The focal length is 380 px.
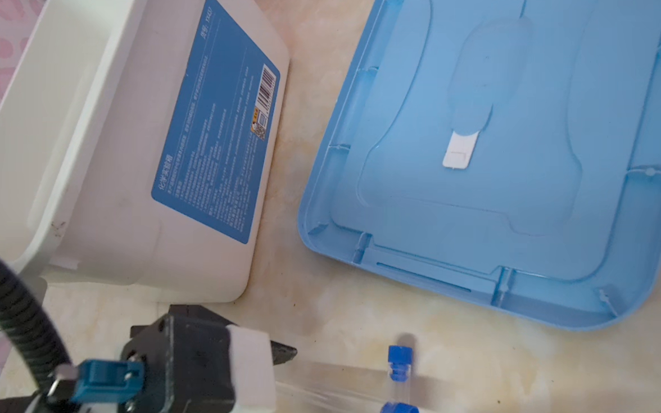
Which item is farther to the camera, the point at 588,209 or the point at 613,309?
the point at 588,209

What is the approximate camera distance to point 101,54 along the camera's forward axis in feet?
1.546

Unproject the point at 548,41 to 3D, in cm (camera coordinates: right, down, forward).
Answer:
(15.2, -10.6, 26.7)

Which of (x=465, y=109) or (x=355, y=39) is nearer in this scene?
(x=465, y=109)

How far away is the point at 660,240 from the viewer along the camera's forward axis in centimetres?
18.1

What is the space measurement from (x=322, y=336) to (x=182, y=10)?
262 mm

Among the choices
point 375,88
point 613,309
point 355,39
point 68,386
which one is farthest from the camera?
point 355,39

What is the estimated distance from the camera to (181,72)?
1.004ft

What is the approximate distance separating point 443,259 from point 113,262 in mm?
215

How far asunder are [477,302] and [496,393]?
0.049m

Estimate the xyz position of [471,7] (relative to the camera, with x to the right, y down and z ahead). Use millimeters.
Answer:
(115, -150, 317)

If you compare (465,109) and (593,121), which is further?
(465,109)

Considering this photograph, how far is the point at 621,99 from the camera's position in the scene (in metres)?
0.224

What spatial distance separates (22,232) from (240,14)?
0.289 metres

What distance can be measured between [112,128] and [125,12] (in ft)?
0.241

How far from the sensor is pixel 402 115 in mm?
316

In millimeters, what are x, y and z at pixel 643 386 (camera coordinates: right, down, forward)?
(153, 82, 172)

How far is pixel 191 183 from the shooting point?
0.990 ft

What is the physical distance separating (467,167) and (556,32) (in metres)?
0.105

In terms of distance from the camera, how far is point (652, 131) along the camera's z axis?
20.8 cm

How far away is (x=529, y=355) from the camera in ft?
0.669

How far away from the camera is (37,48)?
1.381ft

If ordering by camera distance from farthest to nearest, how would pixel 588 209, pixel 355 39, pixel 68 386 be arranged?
pixel 355 39 → pixel 588 209 → pixel 68 386
